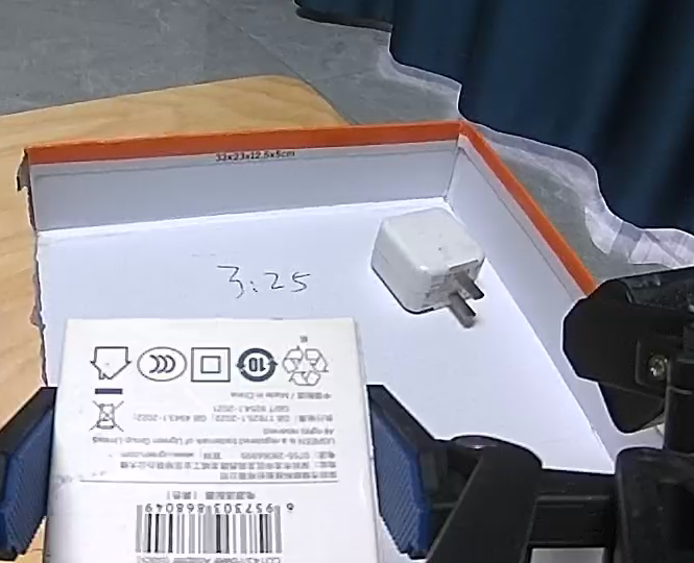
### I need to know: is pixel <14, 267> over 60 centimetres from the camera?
No

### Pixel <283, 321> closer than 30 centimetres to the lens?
Yes

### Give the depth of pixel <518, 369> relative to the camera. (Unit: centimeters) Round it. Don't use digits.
Thirty-six centimetres

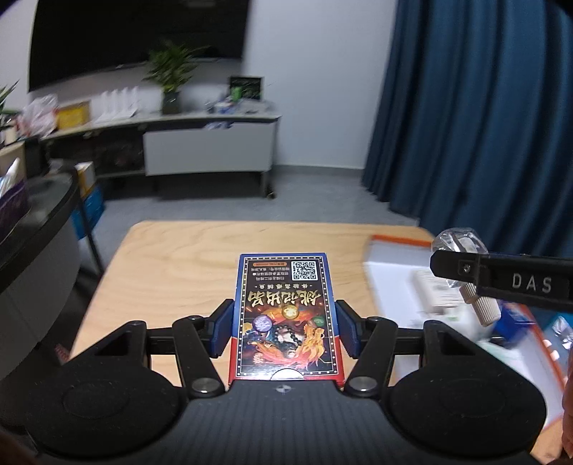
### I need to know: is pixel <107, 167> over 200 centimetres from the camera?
No

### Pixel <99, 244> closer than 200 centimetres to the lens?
Yes

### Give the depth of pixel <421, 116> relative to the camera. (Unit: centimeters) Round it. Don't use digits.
One hundred twenty-two centimetres

